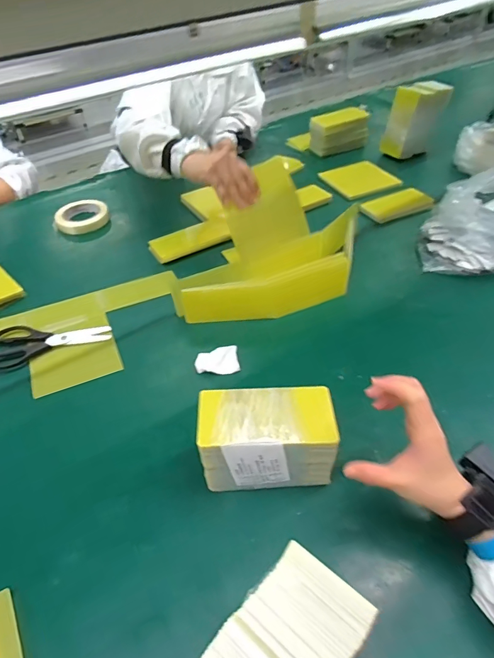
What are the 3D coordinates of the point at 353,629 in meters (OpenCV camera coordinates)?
(0.066, 0.187, 0.238)

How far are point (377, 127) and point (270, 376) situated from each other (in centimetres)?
112.2

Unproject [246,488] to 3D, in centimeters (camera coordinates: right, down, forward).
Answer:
(-0.2, 18.1, 43.7)

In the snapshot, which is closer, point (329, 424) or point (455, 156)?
point (329, 424)

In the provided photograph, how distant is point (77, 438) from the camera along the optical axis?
1.701ft

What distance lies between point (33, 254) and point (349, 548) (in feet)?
3.114

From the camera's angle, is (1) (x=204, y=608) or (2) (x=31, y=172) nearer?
(1) (x=204, y=608)

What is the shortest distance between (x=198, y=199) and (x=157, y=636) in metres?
0.840

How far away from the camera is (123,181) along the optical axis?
100.3 cm

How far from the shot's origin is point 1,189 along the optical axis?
3.200 ft

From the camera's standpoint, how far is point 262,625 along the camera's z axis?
0.776ft

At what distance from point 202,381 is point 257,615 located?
0.352m

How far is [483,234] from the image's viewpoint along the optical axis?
67.8 centimetres

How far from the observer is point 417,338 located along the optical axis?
62.8cm

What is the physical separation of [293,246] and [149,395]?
13.96 inches

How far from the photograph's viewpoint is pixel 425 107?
1.012m

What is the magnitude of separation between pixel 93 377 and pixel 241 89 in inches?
36.35

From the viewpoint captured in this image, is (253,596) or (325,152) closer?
(253,596)

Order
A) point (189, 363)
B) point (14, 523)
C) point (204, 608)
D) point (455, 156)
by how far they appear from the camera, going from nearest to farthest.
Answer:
point (204, 608)
point (14, 523)
point (189, 363)
point (455, 156)

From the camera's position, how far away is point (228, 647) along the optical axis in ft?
0.755

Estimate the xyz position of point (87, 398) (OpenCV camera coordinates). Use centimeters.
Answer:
(-23.5, 10.2, 56.1)

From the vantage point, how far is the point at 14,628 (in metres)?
0.335

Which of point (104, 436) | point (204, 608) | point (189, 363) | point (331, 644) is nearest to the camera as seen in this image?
point (331, 644)
